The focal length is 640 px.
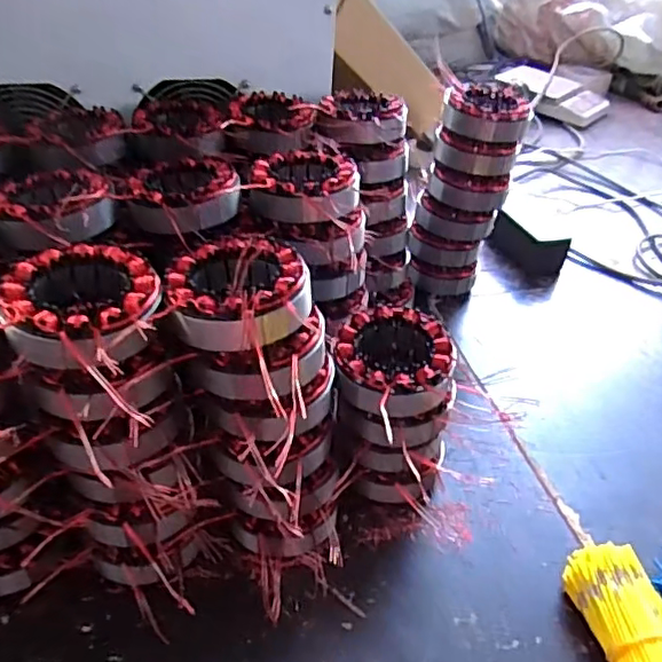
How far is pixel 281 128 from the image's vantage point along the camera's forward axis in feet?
1.937

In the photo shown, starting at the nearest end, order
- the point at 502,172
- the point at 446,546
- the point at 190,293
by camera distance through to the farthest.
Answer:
1. the point at 190,293
2. the point at 446,546
3. the point at 502,172

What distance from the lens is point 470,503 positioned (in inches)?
20.97

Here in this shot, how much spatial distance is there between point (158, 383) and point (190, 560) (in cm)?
15.8

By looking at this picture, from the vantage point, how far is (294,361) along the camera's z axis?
1.247ft

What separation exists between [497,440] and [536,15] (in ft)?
4.201

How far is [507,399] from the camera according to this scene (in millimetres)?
646

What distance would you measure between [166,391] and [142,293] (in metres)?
0.068

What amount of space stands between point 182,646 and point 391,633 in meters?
0.142

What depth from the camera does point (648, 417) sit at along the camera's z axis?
0.632 m

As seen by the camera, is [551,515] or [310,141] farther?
[310,141]

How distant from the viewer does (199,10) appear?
2.012 feet

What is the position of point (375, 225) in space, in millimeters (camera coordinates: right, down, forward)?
(44, -105, 636)

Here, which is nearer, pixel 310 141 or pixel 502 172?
pixel 310 141

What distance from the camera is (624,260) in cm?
86.9

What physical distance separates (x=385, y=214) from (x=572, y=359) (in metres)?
0.277

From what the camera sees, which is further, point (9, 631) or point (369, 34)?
point (369, 34)

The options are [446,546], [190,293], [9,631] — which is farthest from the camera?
[446,546]

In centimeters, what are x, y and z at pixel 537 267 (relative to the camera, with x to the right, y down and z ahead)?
(26.5, -8.1, 81.9)

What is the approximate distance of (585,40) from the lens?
1.460 m

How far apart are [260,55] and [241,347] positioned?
400 millimetres

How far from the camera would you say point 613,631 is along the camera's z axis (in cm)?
41.8

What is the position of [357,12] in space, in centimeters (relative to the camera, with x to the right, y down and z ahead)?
(3.8, -44.9, 89.9)
